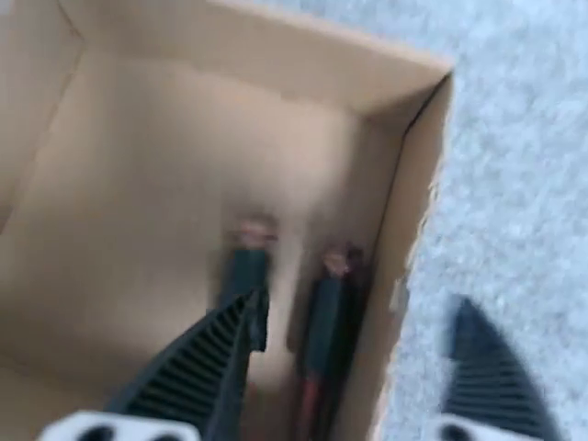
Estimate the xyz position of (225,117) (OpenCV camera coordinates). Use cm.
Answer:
(-3.5, -4.6, 18.3)

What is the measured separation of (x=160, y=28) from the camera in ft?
0.517

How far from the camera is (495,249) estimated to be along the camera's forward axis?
17.9 cm

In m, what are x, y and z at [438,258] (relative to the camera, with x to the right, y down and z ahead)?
(0.057, 0.016, 0.177)

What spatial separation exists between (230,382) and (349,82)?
0.381 feet

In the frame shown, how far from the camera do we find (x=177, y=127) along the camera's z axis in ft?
0.595

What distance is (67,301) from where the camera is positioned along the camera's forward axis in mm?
165

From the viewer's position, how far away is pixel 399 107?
0.166 metres

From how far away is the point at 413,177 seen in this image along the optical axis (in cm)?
14.9

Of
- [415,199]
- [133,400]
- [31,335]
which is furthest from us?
[31,335]

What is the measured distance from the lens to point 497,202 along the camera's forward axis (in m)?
0.183

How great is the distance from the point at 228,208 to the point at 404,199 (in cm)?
7.3

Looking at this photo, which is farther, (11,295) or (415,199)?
(11,295)

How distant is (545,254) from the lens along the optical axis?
179 mm

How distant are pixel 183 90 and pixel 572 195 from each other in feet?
0.588

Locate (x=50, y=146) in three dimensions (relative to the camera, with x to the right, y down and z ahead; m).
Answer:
(-0.108, -0.032, 0.177)

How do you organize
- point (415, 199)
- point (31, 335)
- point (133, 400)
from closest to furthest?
point (133, 400), point (415, 199), point (31, 335)

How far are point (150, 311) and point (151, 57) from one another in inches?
4.26

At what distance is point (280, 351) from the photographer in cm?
16.6

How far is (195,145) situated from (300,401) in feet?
0.375

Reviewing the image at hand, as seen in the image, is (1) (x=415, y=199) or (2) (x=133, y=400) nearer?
(2) (x=133, y=400)

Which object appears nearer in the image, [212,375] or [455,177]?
[212,375]

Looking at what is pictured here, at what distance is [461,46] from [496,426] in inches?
6.91
